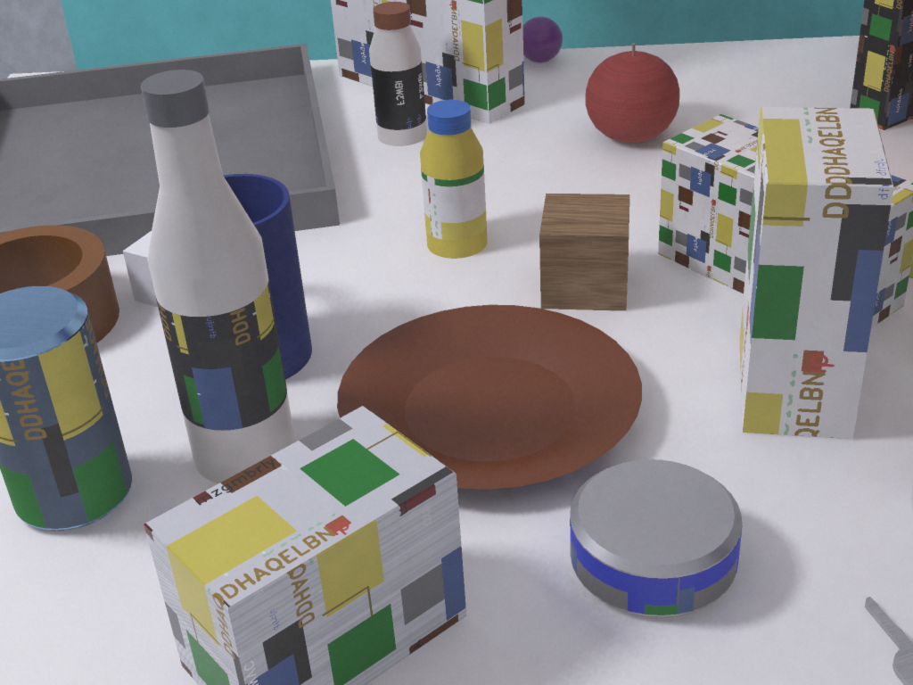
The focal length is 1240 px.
nearest to cam (the can at (56,413)|the block at (584,251)) ... The can
nearest to cam (the spot at pixel (256,549)|the spot at pixel (226,458)) ... The spot at pixel (256,549)
nearest to cam (the bottle at (397,77)|the plate at (498,392)) ... The plate
nearest to cam (the spot at pixel (656,309)|the spot at pixel (345,625)) ... The spot at pixel (345,625)
nearest to cam (the spot at pixel (536,206)|the spot at pixel (851,270)) ... The spot at pixel (851,270)
Euclidean distance the bottle at (397,77) to the can at (56,413) ... 48.6 cm
